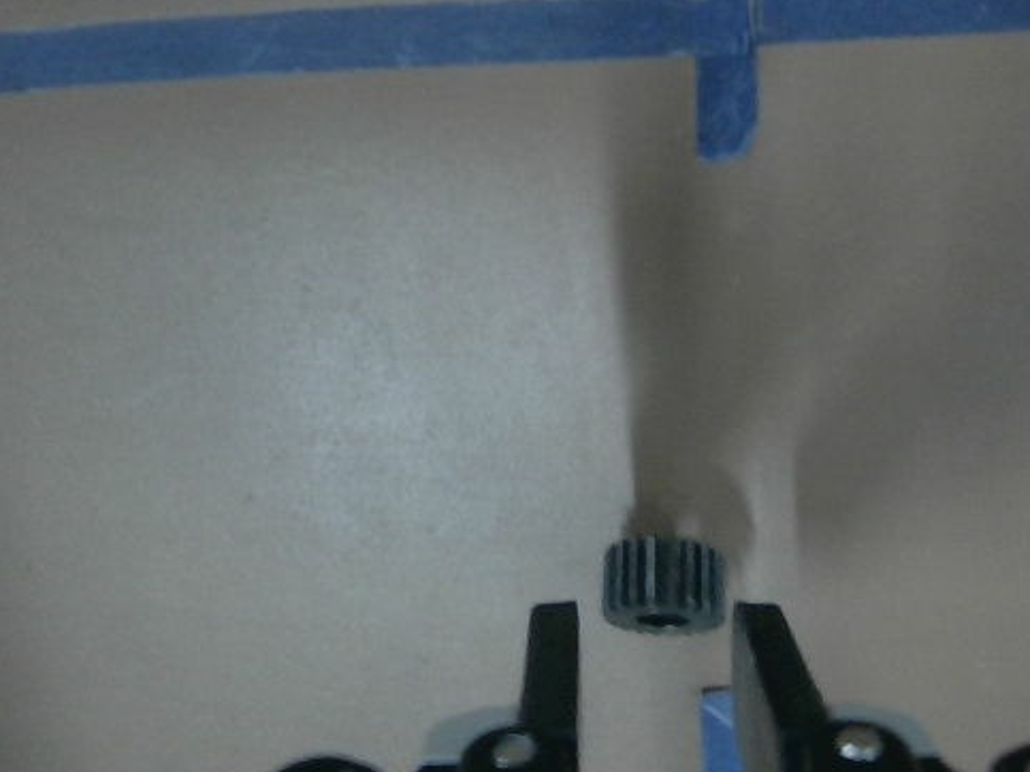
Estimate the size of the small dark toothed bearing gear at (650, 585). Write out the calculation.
True size ≈ 2.0 cm
Edge pixels: (604, 585), (723, 585)
Size in pixels = 723 − 604 = 119 px
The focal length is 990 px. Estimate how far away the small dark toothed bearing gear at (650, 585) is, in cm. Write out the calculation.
Depth = focal length × true size / size in pixels = 990 × 2.0 / 119 = 16.6 cm
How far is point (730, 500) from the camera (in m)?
0.179
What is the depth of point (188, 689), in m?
0.205
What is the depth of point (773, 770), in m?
0.125
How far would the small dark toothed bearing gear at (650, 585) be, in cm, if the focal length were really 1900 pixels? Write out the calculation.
Depth = focal length × true size / size in pixels = 1900 × 2.0 / 119 = 31.9 cm
